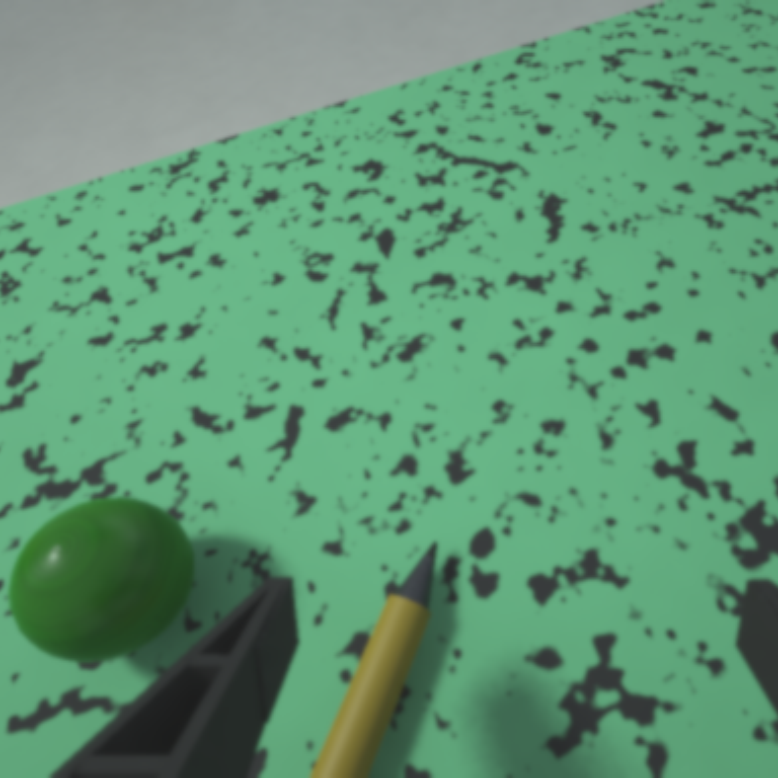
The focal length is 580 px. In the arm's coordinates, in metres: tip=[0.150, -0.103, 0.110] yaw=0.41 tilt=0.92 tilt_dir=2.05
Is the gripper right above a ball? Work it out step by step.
Ball: pixel (102, 580)
Spot straight below the gripper: (521, 653)
Error right in the picture: about -0.093 m
Error up in the picture: about 0.010 m
Picture right, in the arm's axes = (cos(yaw), sin(yaw)) = (cos(0.41), sin(0.41)) = (0.917, 0.399)
Picture up, in the arm's axes = (-sin(yaw), cos(yaw)) = (-0.399, 0.917)
Move = error right * picture right + error up * picture up = -0.093 * (0.917, 0.399) + 0.010 * (-0.399, 0.917) = (-0.089, -0.028) m
Goal = tip + move = (0.150, -0.103) + (-0.089, -0.028) = (0.061, -0.131) m
Length of the move = sqrt((-0.089)^2 + (-0.028)^2) = 0.093 m
Lined up (within 0.02 m)? 0.093 >= 0.02, so no
